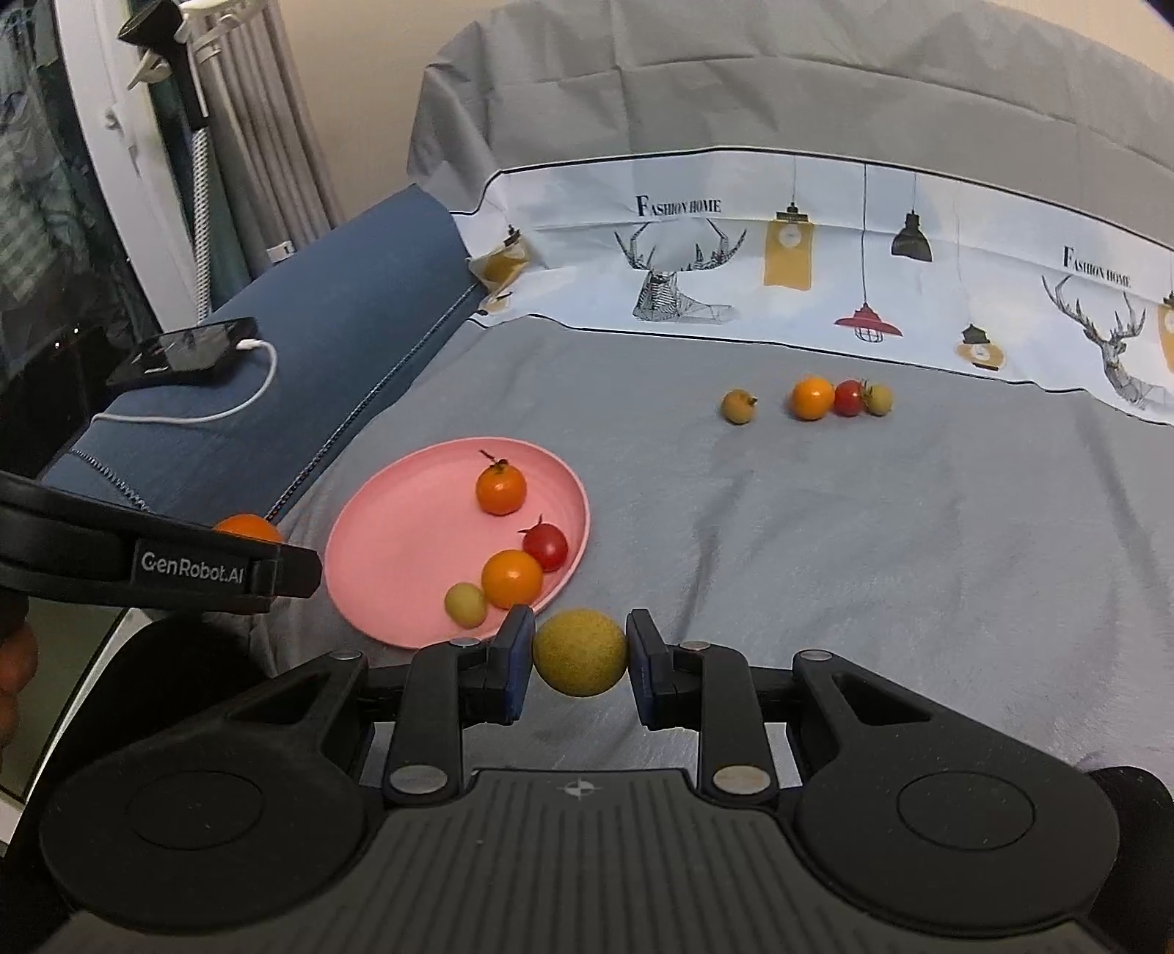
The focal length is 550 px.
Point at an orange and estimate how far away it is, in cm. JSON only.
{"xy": [511, 577], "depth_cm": 33.8}
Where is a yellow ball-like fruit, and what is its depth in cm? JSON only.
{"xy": [580, 647], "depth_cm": 12.7}
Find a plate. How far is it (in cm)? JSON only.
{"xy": [413, 531], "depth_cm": 40.9}
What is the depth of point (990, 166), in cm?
45.5
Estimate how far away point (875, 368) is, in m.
0.490
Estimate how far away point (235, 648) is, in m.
0.342
